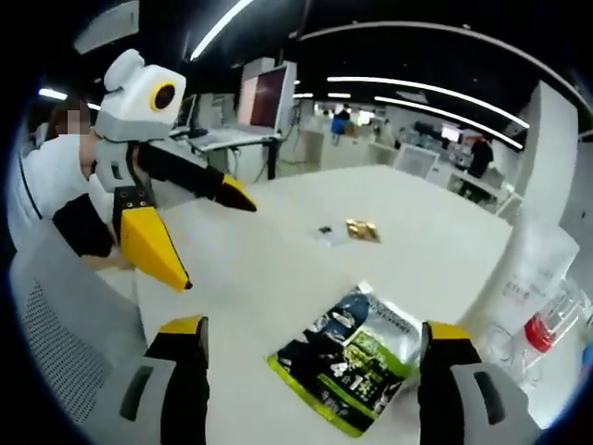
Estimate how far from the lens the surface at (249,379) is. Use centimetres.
Around 13.7 centimetres.

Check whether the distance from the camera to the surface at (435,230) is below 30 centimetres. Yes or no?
no

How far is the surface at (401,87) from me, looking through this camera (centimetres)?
I'd estimate 311.9 centimetres.

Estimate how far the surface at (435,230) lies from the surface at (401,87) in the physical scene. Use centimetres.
It's about 453.5 centimetres.

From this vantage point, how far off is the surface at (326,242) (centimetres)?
About 33.6 centimetres from the camera.

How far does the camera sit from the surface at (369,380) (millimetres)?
It's about 141 millimetres away.

